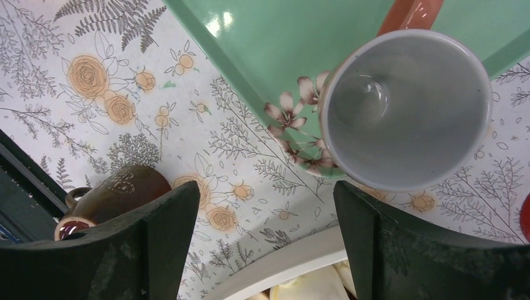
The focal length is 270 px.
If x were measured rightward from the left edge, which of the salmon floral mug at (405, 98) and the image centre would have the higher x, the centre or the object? the object
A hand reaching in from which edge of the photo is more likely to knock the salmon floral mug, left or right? right
